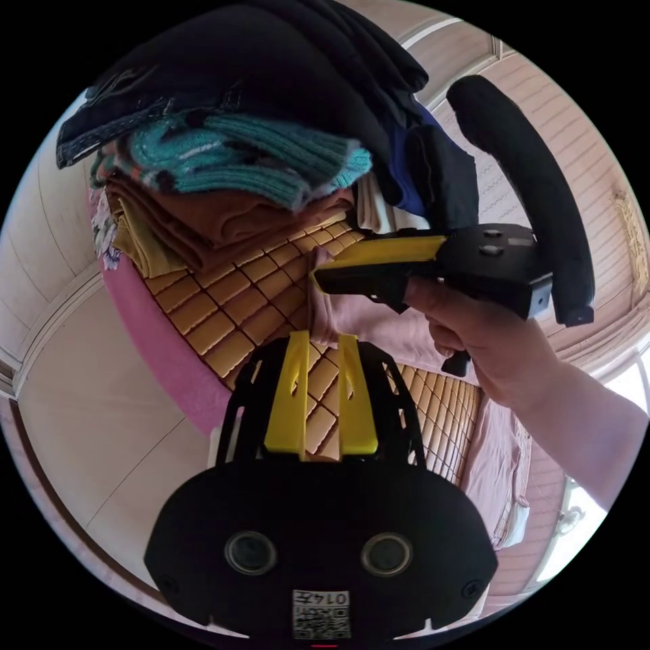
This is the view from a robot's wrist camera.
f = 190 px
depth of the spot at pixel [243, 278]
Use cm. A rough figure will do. The depth is 22 centimeters.
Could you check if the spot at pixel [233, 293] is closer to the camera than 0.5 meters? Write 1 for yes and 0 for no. 1
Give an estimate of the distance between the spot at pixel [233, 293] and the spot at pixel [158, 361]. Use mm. Estimated: 111 millimeters.
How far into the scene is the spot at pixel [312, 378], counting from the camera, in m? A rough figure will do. 0.21 meters from the camera.
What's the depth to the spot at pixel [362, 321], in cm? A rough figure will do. Roughly 26 centimeters from the viewpoint.
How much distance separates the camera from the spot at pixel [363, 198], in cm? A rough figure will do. I'd estimate 33 centimeters.
